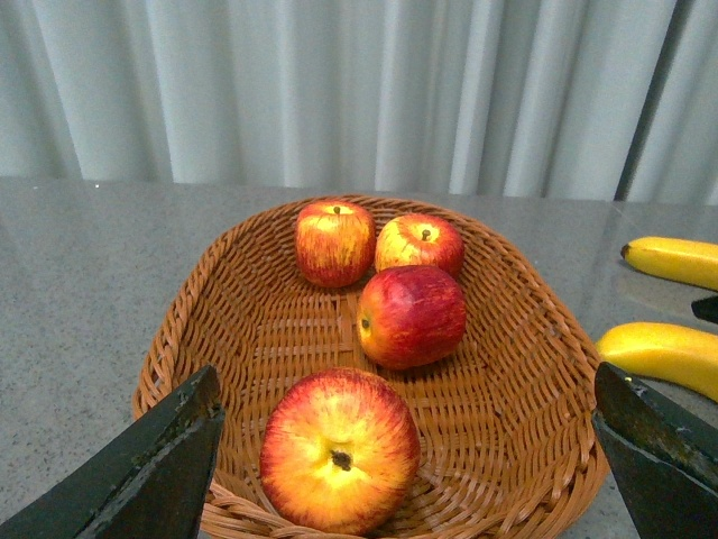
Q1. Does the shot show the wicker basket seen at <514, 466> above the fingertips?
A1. no

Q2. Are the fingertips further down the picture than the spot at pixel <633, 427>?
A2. no

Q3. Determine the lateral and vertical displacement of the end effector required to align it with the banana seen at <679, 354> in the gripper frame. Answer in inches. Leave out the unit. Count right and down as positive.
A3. [8.4, 5.1]

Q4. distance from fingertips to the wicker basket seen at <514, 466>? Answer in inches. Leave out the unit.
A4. 6.7

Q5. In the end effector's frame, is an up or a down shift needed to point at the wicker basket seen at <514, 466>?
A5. down

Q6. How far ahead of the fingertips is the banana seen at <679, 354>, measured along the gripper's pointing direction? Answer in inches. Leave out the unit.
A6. 6.3

